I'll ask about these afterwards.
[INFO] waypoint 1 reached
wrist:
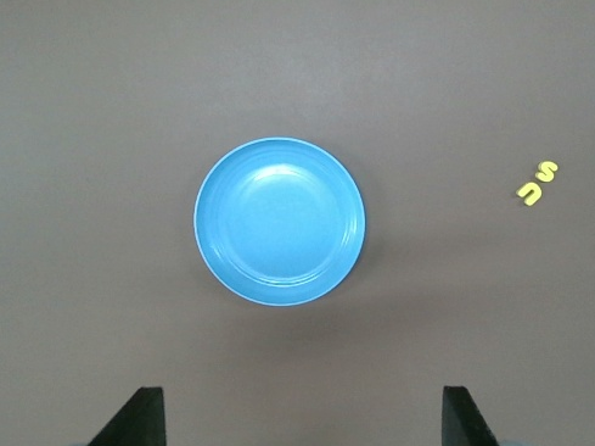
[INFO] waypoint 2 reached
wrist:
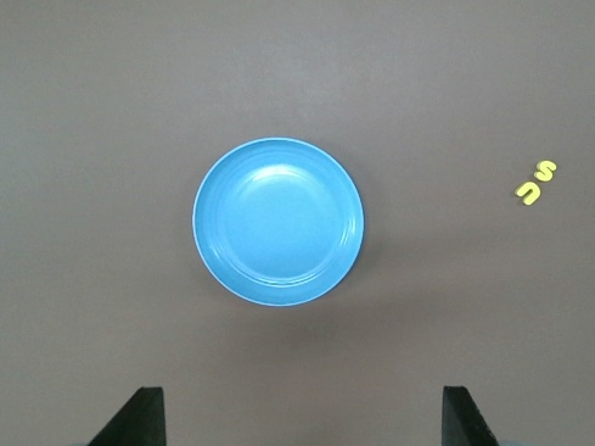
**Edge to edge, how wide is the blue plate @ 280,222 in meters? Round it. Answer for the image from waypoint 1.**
0.20 metres

